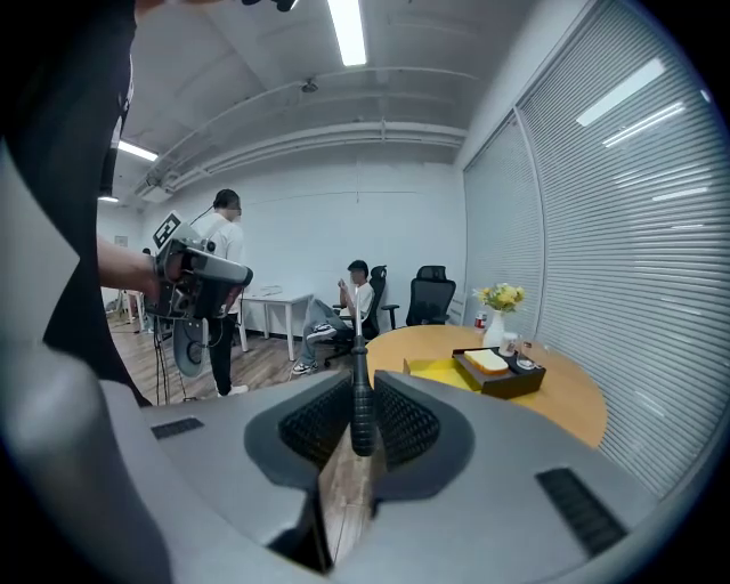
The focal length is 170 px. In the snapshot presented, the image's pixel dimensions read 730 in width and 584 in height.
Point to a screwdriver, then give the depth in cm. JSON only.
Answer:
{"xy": [362, 408], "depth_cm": 9.8}

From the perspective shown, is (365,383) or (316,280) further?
(316,280)

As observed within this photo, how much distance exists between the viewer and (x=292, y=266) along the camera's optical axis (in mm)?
2321

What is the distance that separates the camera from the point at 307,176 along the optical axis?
220.5 cm

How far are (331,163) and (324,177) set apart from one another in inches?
9.42

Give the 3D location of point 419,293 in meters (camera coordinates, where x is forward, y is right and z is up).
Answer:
(1.871, 0.593, -0.067)

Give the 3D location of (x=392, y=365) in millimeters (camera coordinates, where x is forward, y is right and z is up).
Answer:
(610, 101, -293)

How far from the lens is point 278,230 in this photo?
231.1cm

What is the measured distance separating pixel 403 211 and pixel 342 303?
141.3cm

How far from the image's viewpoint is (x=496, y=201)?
119.9cm

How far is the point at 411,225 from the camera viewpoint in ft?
6.874

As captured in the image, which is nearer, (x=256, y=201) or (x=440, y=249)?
(x=440, y=249)

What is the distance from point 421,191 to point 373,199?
647 mm

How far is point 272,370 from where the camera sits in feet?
5.340

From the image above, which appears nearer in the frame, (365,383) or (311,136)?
(365,383)

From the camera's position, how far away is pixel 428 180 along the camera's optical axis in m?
2.021

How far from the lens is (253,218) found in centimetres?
234.9

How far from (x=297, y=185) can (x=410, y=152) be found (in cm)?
170.2
